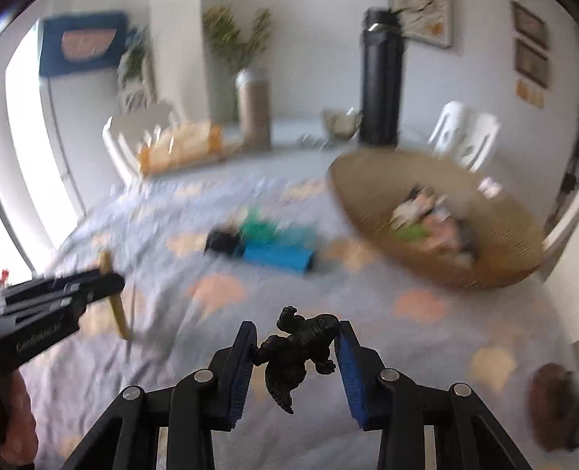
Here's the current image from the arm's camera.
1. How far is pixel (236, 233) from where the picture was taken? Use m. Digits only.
0.257
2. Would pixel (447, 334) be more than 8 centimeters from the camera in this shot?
yes
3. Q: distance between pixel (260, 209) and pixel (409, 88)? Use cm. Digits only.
94.2
